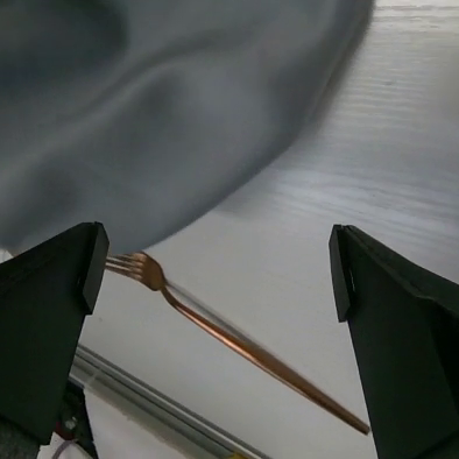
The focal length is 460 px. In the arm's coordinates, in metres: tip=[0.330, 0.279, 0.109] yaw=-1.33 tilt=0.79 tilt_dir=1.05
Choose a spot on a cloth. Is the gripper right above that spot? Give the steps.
Cloth: at (103, 62)
Where the gripper would land: (329, 165)
Offset right in the picture: about -0.116 m
Offset up in the picture: about 0.042 m
Picture right, in the arm's axes = (cos(yaw), sin(yaw)) = (cos(-1.33), sin(-1.33)) = (0.238, -0.971)
Picture up, in the arm's axes = (-sin(yaw), cos(yaw)) = (0.971, 0.238)
Move = offset right * picture right + offset up * picture up = -0.116 * (0.238, -0.971) + 0.042 * (0.971, 0.238) = (0.013, 0.123) m
Target = tip + move = (0.330, 0.279) + (0.013, 0.123) = (0.343, 0.402) m
Length of the move = sqrt(0.013^2 + 0.123^2) = 0.124 m
Lined up (within 0.02 m)? 0.124 >= 0.02, so no
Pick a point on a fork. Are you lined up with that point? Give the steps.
Fork: at (139, 267)
Where the gripper would land: (329, 165)
Offset right in the picture: about -0.139 m
Offset up in the picture: about -0.106 m
Picture right, in the arm's axes = (cos(yaw), sin(yaw)) = (cos(-1.33), sin(-1.33)) = (0.238, -0.971)
Picture up, in the arm's axes = (-sin(yaw), cos(yaw)) = (0.971, 0.238)
Move = offset right * picture right + offset up * picture up = -0.139 * (0.238, -0.971) + (-0.106) * (0.971, 0.238) = (-0.136, 0.110) m
Target = tip + move = (0.330, 0.279) + (-0.136, 0.110) = (0.194, 0.389) m
Length of the move = sqrt((-0.136)^2 + 0.110^2) = 0.175 m
Lined up (within 0.02 m)? 0.175 >= 0.02, so no
